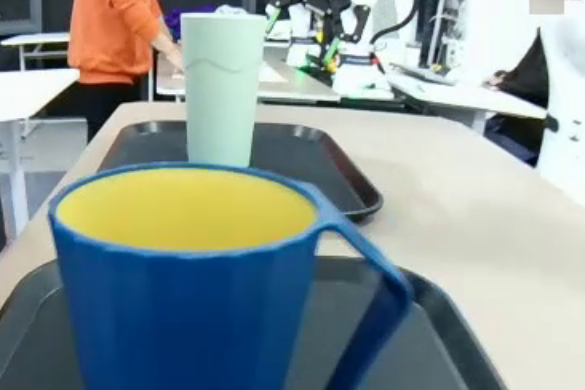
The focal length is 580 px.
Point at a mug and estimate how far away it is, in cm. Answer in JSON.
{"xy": [187, 259], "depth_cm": 13.0}
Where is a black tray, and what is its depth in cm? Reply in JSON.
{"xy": [298, 152], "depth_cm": 66.4}
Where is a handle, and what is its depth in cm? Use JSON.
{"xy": [387, 310], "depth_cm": 17.9}
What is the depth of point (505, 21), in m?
3.376
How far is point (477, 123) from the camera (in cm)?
189.0
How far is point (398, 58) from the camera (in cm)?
258.1
